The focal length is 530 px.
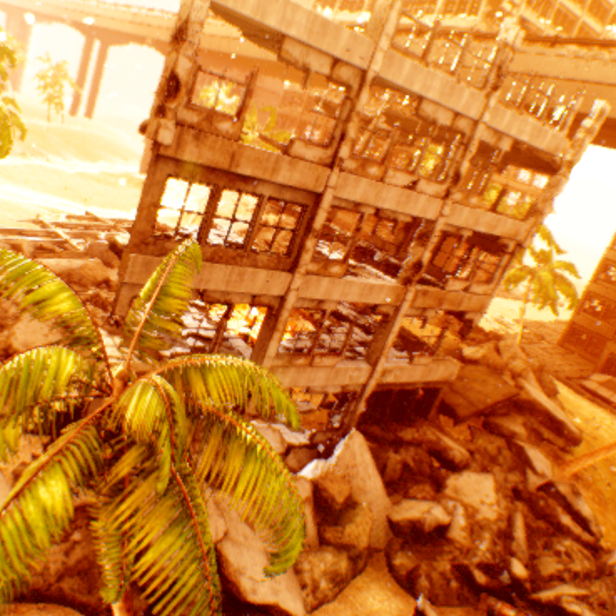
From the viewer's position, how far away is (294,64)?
11.9 meters

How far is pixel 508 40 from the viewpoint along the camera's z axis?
15.9 metres

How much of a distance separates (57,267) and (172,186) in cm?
4855

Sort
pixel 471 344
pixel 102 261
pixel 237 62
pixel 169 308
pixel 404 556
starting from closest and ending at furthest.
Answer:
pixel 169 308, pixel 404 556, pixel 102 261, pixel 471 344, pixel 237 62

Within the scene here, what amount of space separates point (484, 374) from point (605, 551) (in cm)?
904

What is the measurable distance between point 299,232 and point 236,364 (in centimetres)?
756

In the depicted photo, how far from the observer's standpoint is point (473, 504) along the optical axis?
18.8 meters

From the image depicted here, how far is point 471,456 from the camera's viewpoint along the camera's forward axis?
22213 millimetres

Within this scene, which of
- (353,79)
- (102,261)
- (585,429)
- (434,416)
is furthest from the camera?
(585,429)

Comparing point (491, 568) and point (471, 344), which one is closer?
point (491, 568)

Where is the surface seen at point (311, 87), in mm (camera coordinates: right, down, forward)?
(144, -27523, 64499)

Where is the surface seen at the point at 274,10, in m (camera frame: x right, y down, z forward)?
(-0.74, -6.36, 10.81)

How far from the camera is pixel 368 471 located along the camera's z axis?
18.2m

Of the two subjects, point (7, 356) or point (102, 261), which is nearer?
point (7, 356)

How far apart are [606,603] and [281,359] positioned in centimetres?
1164

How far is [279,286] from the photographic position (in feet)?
48.0

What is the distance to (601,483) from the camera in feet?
87.3

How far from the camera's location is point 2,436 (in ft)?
22.7

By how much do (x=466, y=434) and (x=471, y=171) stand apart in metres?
22.0

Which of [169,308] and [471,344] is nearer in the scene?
[169,308]

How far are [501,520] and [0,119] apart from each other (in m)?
23.6

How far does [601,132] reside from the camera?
32408mm

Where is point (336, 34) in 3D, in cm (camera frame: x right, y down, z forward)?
(61, -639, 1204)
